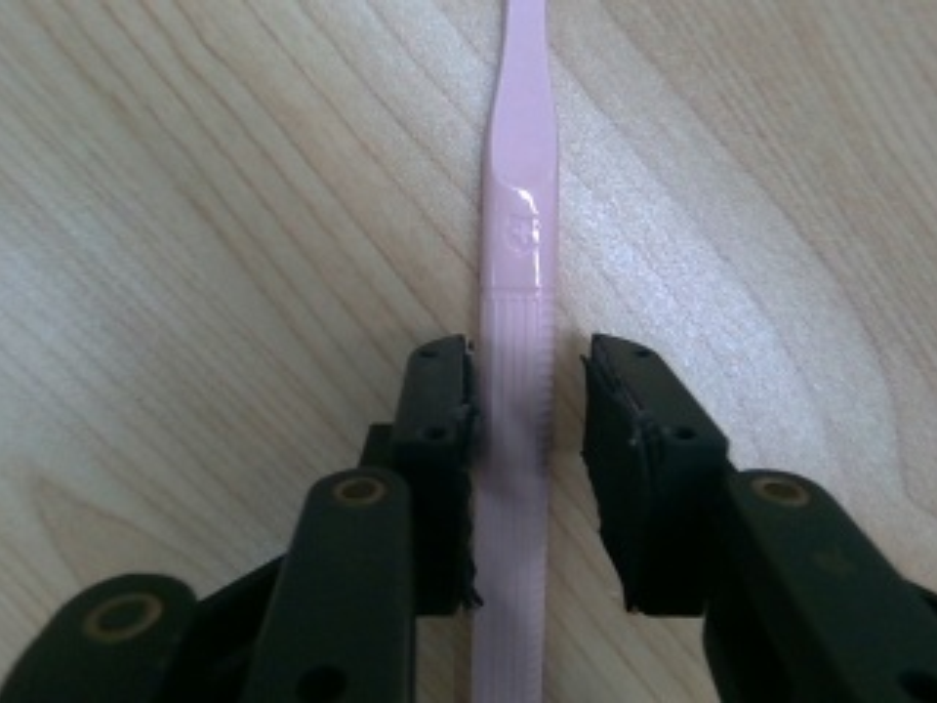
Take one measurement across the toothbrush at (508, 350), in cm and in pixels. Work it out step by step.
True size: about 1.1 cm
Edge pixels: (482, 350), (552, 352)
Apparent size = sqrt((552 - 482)^2 + (352 - 350)^2) = 70 px
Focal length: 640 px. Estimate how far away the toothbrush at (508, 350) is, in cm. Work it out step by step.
Depth = focal length * true size / apparent size = 640 * 1.1 / 70 = 10.1 cm
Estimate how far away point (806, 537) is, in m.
0.061
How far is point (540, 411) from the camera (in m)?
0.094
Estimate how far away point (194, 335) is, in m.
0.114
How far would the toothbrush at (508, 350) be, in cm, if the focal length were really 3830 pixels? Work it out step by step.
Depth = focal length * true size / apparent size = 3830 * 1.1 / 70 = 60.2 cm
